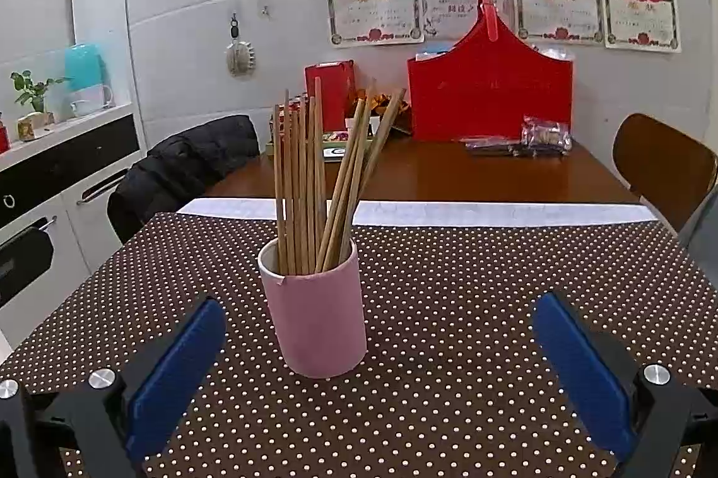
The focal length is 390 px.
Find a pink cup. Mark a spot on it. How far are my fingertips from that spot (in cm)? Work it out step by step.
Where the fingertips would meet: pixel (383, 292), depth ≈ 12.9 cm
Pink cup: pixel (316, 313), depth ≈ 28.5 cm
Ahead = object depth - fingertip depth = 28.5 - 12.9 = 15.6 cm
Right of the fingertips ≈ -5.0 cm
Down from the fingertips ≈ 6.1 cm
Straight-line distance = √(ahead² + right² + down²) = √(15.6² + (-5.0)² + 6.1²) = 17.5 cm
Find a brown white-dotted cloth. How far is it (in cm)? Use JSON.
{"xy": [439, 472], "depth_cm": 21.7}
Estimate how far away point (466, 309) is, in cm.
38.0
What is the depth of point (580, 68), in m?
1.01
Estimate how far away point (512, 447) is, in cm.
22.6
